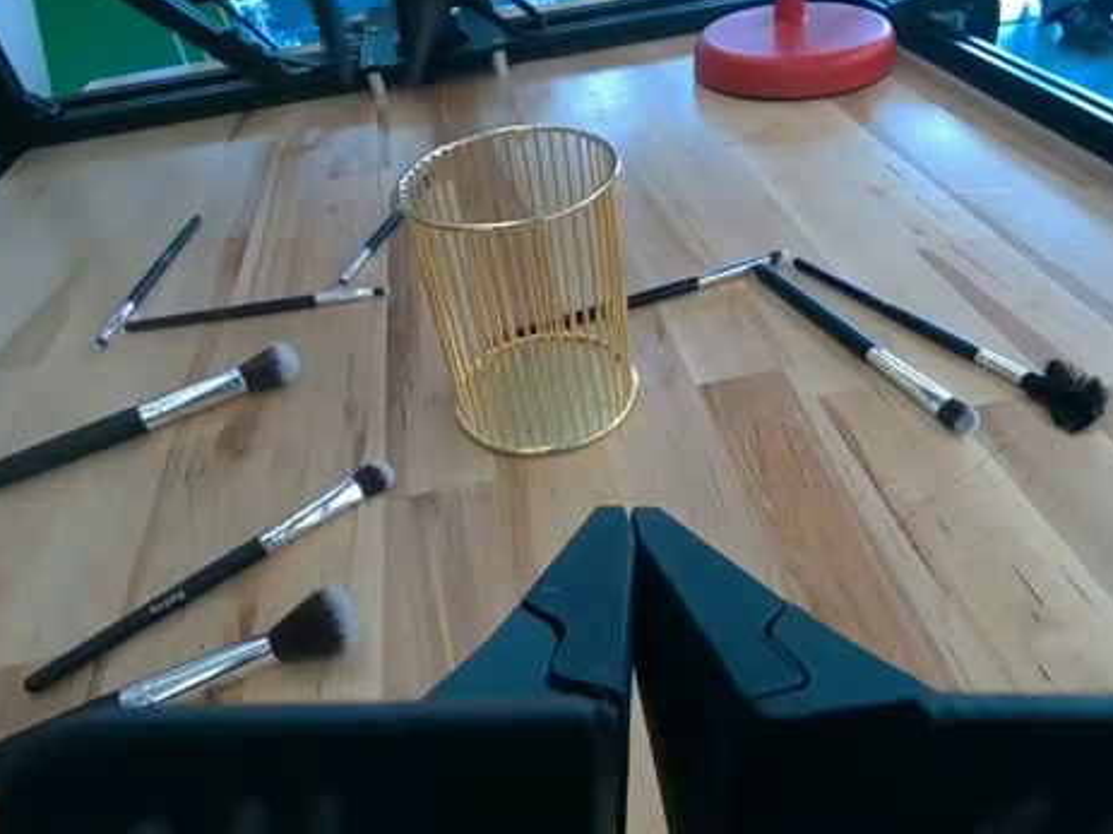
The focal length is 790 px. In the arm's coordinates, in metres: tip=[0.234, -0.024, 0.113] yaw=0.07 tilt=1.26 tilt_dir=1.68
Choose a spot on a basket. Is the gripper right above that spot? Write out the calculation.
Basket: pixel (515, 284)
Where the gripper would land: below the image
Gap right in the image ≈ -0.034 m
Gap up in the image ≈ 0.161 m
Image right, in the arm's axes = (cos(yaw), sin(yaw)) = (cos(0.07), sin(0.07)) = (0.998, 0.070)
Image up, in the arm's axes = (-sin(yaw), cos(yaw)) = (-0.070, 0.998)
Move = gap right · image right + gap up · image up = -0.034 · (0.998, 0.070) + 0.161 · (-0.070, 0.998) = (-0.045, 0.158) m
New position = tip + move = (0.234, -0.024) + (-0.045, 0.158) = (0.189, 0.134) m
Distance to move = √((-0.045)² + 0.158²) = 0.164 m
Lined up (within 0.02 m)? 0.164 ≥ 0.02, so no
